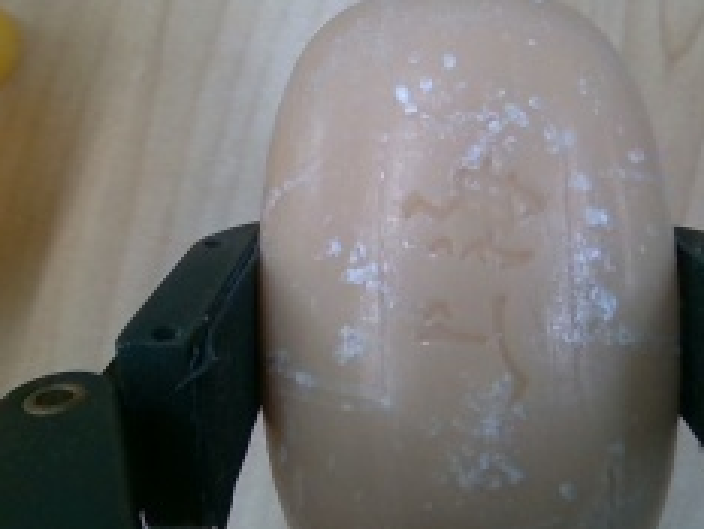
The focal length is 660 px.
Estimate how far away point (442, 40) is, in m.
0.075
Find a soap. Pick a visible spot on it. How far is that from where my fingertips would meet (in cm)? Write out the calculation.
Where the fingertips would meet: pixel (454, 272), depth: about 11.2 cm
Soap: pixel (469, 267), depth: about 6.9 cm
Ahead = object depth - fingertip depth = 6.9 - 11.2 = -4.3 cm
Right of the fingertips: about -0.2 cm
Down from the fingertips: about -0.1 cm
Total distance = sqrt(ahead^2 + right^2 + down^2) = sqrt((-4.3)^2 + (-0.2)^2 + (-0.1)^2) = 4.3 cm
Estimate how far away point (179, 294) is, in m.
0.076
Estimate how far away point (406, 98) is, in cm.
7.3
